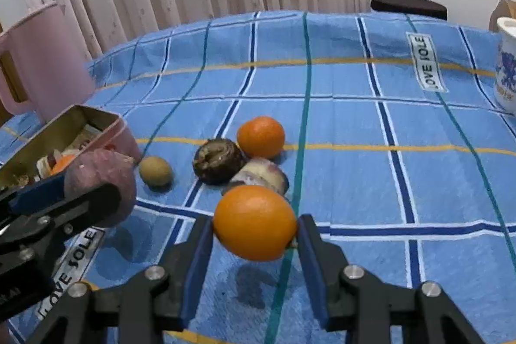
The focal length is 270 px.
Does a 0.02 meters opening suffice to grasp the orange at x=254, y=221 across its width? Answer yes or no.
no
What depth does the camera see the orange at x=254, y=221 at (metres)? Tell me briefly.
The distance between the lens and the orange at x=254, y=221 is 0.108 meters.
